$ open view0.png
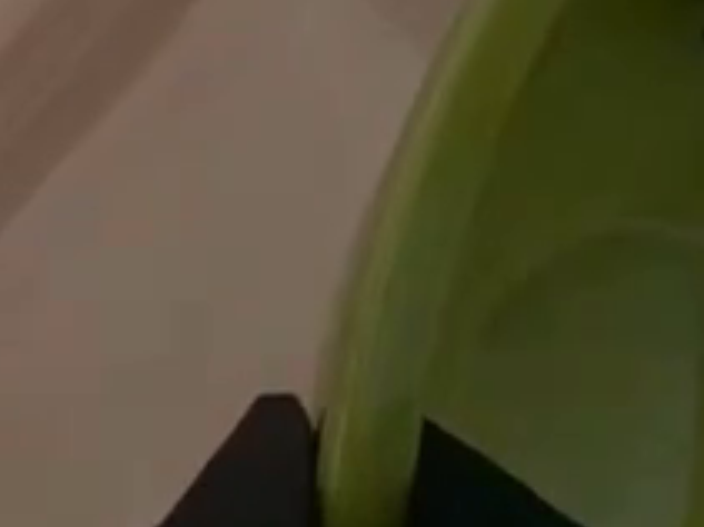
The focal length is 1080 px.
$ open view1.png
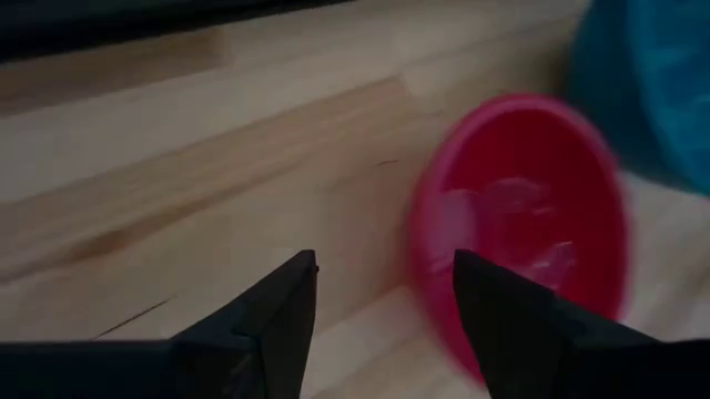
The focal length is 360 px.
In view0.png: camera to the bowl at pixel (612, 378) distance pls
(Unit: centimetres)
Roughly 14.3 cm.
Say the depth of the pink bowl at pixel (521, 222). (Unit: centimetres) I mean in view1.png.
About 17.3 cm from the camera.
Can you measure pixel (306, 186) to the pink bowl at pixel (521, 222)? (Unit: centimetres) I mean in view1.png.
Close to 10.4 cm.
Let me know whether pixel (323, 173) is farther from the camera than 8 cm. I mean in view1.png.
Yes.
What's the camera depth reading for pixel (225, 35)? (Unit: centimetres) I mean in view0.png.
Looks like 27.2 cm.
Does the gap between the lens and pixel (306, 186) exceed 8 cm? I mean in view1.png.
Yes.
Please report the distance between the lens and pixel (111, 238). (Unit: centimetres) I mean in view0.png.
About 25.3 cm from the camera.
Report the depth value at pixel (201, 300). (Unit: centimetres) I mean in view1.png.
The camera is 13.5 cm from pixel (201, 300).
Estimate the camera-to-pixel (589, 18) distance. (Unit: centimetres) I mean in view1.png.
Depth: 18.2 cm.
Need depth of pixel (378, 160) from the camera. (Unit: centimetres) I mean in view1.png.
It's roughly 16.9 cm from the lens.
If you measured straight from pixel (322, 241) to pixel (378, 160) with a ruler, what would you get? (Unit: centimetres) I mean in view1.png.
I'd say 4.6 cm.
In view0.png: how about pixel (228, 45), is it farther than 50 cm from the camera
No.
